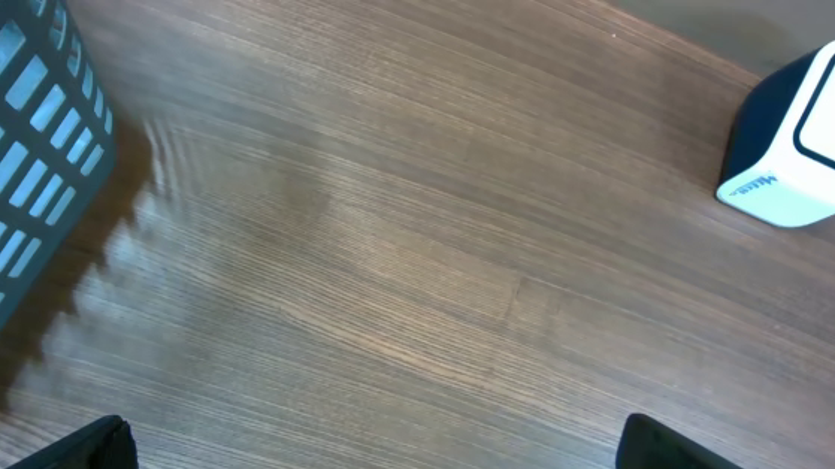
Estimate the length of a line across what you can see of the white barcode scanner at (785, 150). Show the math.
Actual span ≈ 13.1 cm
Opposite edges: (785, 67), (785, 226)
Apparent span = 226 - 67 = 159 px
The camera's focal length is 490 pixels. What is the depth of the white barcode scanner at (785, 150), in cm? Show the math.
Depth = focal length * actual span / apparent span = 490 * 13.1 / 159 = 40.4 cm
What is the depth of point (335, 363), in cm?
34.9
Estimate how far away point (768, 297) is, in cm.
41.6
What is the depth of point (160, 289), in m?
0.339
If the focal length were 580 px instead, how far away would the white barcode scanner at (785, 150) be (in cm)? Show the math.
Depth = focal length * actual span / apparent span = 580 * 13.1 / 159 = 47.8 cm
